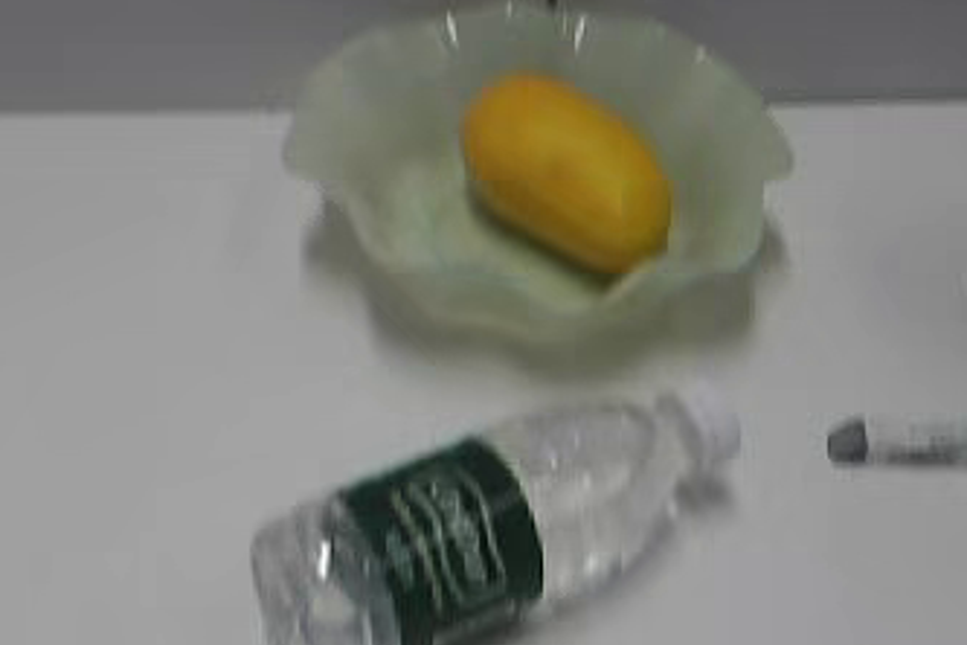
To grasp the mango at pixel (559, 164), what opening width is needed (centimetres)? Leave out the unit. 6.3
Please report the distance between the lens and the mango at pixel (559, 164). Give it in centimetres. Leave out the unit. 59.3
